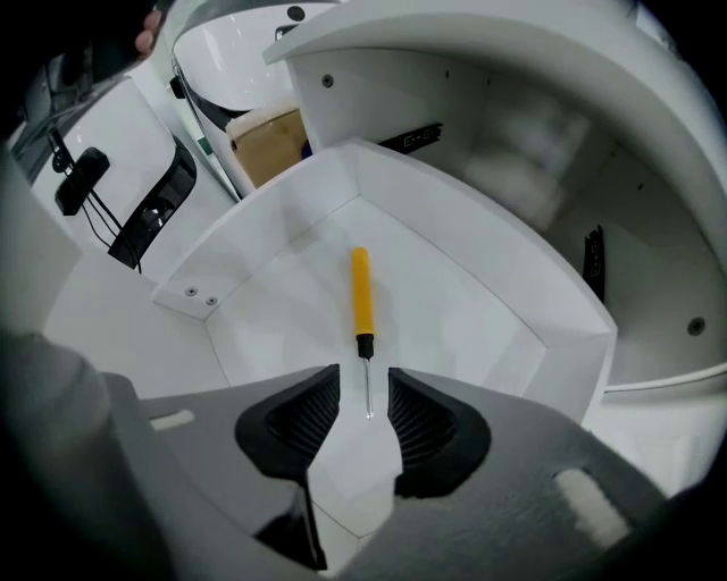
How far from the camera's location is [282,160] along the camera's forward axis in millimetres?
235

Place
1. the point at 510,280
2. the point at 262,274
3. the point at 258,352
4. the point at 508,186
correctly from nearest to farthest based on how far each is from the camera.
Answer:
the point at 510,280
the point at 258,352
the point at 262,274
the point at 508,186

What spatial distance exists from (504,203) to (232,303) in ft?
2.093

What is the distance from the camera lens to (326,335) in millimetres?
163

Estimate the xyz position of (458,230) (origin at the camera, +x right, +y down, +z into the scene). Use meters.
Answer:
(0.093, -0.054, 0.150)

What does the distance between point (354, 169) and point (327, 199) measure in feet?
0.171

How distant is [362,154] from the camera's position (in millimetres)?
167

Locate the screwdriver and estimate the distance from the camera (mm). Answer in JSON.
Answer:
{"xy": [360, 297], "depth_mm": 159}

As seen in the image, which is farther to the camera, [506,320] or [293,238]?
[293,238]

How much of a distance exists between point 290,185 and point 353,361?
7.49 inches

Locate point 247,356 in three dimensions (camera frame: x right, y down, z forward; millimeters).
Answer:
(-126, 77, 159)

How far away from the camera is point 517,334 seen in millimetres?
145

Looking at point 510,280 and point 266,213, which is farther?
point 266,213

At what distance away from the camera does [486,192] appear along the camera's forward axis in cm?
39.9

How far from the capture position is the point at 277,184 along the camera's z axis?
0.150m

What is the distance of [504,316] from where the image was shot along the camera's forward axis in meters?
0.154

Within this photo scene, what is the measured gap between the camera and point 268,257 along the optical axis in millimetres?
197

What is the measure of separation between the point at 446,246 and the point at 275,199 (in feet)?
0.631
